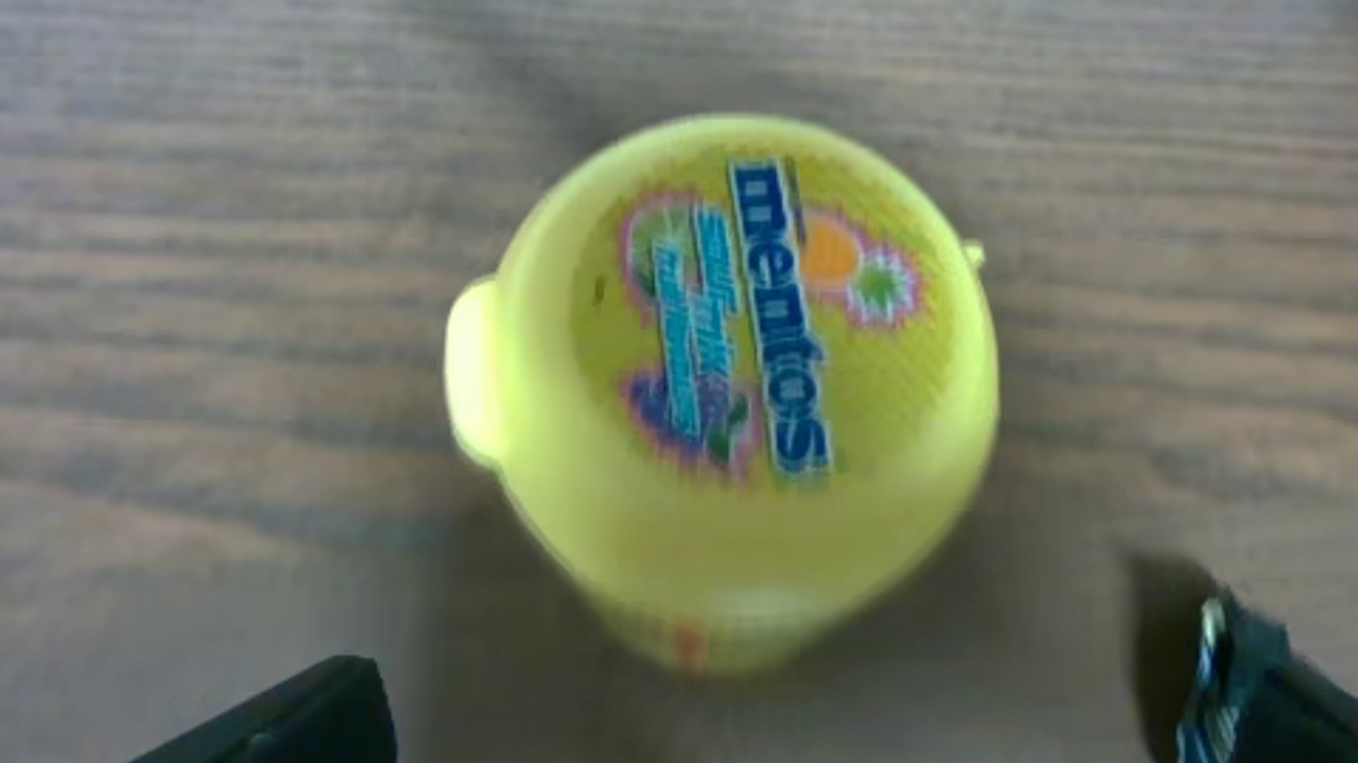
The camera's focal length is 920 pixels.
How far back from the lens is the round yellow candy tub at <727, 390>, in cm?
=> About 8.9 centimetres.
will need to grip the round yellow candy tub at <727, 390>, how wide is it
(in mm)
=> About 54 millimetres.
